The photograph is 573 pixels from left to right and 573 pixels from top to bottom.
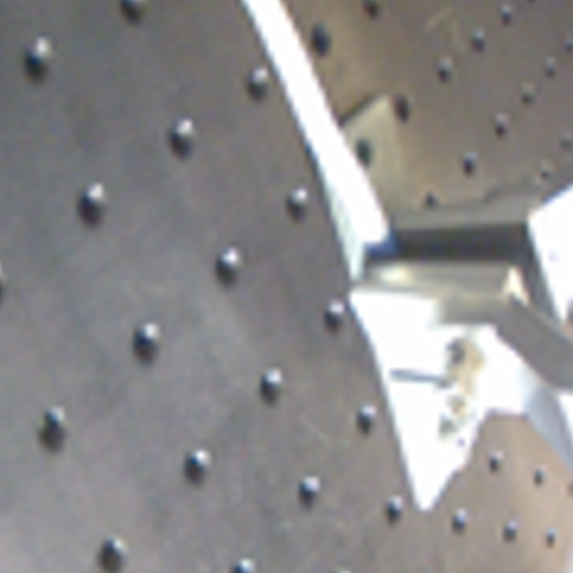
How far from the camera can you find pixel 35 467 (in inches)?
4.84

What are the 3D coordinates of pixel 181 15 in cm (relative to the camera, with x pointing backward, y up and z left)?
(-14.7, 4.6, 2.3)

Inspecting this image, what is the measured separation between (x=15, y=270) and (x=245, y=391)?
5.8 cm

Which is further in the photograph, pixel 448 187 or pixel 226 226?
pixel 448 187

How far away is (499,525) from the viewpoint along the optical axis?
0.754 ft

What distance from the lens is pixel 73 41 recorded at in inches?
5.10

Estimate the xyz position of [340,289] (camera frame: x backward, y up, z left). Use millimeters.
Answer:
(-177, -1, -14)

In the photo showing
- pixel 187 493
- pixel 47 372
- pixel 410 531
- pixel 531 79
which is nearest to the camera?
pixel 47 372

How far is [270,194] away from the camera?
0.16m

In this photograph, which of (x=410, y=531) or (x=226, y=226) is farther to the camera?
(x=410, y=531)

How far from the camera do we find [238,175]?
0.16 metres

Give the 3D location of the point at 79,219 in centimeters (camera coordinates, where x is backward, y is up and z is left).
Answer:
(-13.0, 1.0, 4.1)

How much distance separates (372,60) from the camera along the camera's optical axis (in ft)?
0.62

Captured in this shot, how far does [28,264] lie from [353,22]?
0.10 m

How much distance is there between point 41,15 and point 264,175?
6.0 cm

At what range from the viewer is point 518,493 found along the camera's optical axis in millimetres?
238

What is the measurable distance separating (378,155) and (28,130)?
96mm

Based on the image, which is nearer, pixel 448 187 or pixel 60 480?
pixel 60 480

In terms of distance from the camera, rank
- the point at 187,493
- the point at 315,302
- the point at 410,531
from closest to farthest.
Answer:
the point at 187,493, the point at 315,302, the point at 410,531

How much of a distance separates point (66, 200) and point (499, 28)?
0.565 feet

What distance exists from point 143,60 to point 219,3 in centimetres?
2.4

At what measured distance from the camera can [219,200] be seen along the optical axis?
0.500 feet

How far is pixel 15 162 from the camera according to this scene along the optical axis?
122 millimetres
